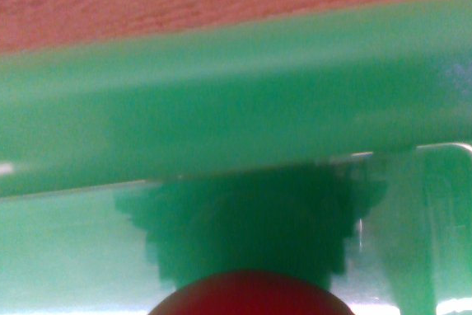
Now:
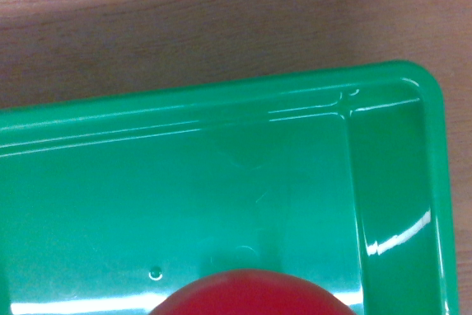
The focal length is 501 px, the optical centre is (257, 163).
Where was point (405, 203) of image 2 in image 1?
out of view
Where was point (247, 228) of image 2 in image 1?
out of view
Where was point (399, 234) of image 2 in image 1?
out of view
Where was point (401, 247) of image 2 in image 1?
out of view
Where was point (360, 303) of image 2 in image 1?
out of view
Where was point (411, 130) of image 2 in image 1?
out of view
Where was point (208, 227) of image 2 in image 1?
out of view
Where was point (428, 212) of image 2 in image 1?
out of view
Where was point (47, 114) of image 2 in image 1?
out of view
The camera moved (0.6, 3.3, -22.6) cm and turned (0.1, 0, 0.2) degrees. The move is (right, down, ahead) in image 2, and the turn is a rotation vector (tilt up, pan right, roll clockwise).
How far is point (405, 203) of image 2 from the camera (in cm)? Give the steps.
In image 1: out of view, so can't triangulate
Estimated depth ≈ 32.2 cm
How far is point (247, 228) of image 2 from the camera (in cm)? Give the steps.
In image 1: out of view, so can't triangulate
Estimated depth ≈ 41.3 cm
